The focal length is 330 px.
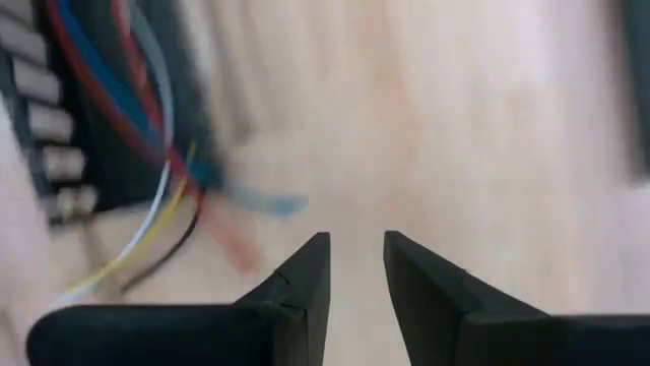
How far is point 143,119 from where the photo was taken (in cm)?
13.7

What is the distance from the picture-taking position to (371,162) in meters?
0.158

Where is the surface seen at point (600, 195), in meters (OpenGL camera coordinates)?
(0.157, -0.006, -0.187)

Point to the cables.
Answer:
(153,132)

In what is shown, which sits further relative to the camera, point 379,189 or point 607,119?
point 607,119

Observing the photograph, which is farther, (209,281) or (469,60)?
(469,60)

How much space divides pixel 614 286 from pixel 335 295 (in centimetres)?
16.9

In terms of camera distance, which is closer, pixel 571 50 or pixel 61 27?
pixel 61 27

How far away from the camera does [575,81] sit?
181 millimetres

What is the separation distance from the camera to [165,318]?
0.110ft

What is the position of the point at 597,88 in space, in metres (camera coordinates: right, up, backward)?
(0.153, 0.055, -0.184)

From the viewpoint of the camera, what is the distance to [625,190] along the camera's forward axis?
7.50 inches

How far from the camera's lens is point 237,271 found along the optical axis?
5.82 inches

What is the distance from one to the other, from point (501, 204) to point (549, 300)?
0.064 meters

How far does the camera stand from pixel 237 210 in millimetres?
147

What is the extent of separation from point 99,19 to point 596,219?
0.268m

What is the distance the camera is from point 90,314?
3.4 cm
